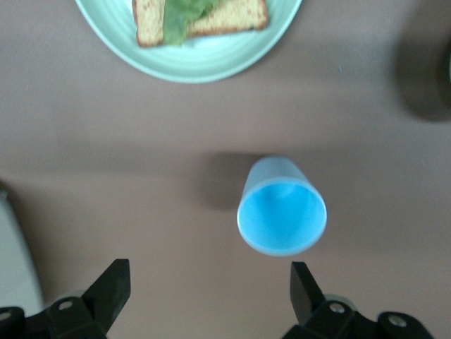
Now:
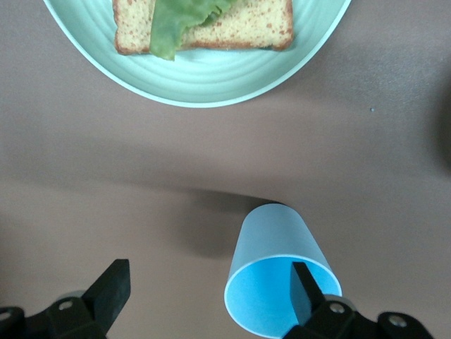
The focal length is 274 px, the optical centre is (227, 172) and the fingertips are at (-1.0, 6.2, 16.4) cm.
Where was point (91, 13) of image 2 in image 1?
[117, 21]
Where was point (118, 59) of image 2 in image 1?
[138, 52]
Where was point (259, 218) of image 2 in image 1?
[260, 165]
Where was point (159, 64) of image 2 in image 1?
[170, 53]
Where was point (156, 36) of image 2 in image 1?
[167, 29]
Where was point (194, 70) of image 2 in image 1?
[196, 55]
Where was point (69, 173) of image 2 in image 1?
[106, 151]
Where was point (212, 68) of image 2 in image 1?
[210, 51]
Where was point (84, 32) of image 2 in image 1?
[113, 35]
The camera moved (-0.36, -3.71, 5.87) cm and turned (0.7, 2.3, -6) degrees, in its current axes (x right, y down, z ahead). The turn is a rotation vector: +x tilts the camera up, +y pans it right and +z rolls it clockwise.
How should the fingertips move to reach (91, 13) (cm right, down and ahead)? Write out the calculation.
Same point in image 1: (117, 21)
Lens distortion: small
Corrected for the turn = (117, 21) rotated by (-0.7, -2.3, 6) degrees = (121, 12)
Shift in x = 121 − 91 = 30 px
Pixels from centre = 121 − 227 = -106 px
Depth = (focal length × move right − pixels from centre × move ahead) / shift = (274 × (-0.36) − (-106) × 5.87) / 30 = (-98.64 − (-622.22)) / 30 = 523.58 / 30 = 17.5 cm
Right of the camera = (x − centre x) × depth / focal length = (91 − 227) × 17.5 / 274 = -8.7 cm
Down from the camera = (y − centre y) × depth / focal length = (13 − 172) × 17.5 / 274 = -10.2 cm
Offset = (right, down, depth) − fingertips = (-8.7, -10.2, 17.5) − (-1.0, 6.2, 16.4) = (-7.7, -16.4, 1.1) cm
Would closing now pinch that exact spot? no
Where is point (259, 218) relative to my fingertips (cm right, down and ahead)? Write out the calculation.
Same point in image 1: (260, 165)
Lens distortion: small
Corrected for the turn = (260, 165) rotated by (-0.7, -2.3, 6) degrees = (249, 171)
Shift in y = 171 − 218 = -47 px
Pixels from centre = 171 − 172 = -1 px
Depth = (focal length × move down − pixels from centre × move ahead) / shift = (274 × (-3.71) − (-1) × 5.87) / (-47) = (-1016.54 − (-5.87)) / (-47) = -1010.67 / (-47) = 21.5 cm
Right of the camera = (x − centre x) × depth / focal length = (259 − 227) × 21.5 / 274 = 2.5 cm
Down from the camera = (y − centre y) × depth / focal length = (218 − 172) × 21.5 / 274 = 3.6 cm
Offset = (right, down, depth) − fingertips = (2.5, 3.6, 21.5) − (-1.0, 6.2, 16.4) = (3.5, -2.6, 5.1) cm
Would closing now pinch that exact spot? no
